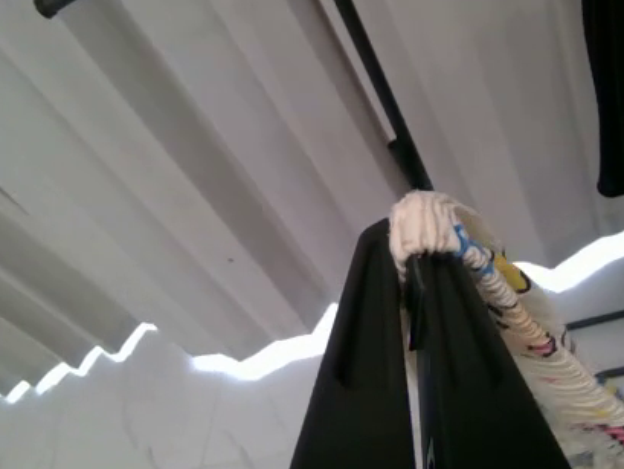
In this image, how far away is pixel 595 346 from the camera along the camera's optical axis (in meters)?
1.116

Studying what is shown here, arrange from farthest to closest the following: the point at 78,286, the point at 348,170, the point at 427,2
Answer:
the point at 78,286, the point at 348,170, the point at 427,2

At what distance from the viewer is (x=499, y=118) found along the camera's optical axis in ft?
3.500

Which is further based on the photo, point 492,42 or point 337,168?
point 337,168

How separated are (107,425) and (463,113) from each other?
151.4 cm

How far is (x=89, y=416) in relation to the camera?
1.794 m

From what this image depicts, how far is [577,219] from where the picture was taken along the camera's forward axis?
48.81 inches

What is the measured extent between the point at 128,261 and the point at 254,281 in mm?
355

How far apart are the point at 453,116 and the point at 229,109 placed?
1.628 ft

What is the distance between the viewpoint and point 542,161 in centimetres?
112.7

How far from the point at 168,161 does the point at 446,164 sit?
64.9 centimetres

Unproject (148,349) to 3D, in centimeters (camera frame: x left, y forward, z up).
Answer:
(58.2, 183.6, -41.2)

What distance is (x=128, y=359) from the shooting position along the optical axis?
1.859 m

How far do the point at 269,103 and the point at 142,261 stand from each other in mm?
624

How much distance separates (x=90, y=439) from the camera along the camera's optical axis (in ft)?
5.671

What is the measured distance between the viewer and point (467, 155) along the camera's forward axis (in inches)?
44.35

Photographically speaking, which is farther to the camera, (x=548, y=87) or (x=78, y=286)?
(x=78, y=286)

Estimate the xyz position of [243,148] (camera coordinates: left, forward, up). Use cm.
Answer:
(16.0, 120.8, 20.2)

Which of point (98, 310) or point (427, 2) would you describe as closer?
point (427, 2)

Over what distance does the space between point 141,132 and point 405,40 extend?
61.7 cm

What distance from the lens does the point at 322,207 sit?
130.5 cm

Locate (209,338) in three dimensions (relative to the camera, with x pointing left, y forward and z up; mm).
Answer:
(332, 1665, -341)

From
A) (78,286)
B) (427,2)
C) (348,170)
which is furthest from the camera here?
(78,286)
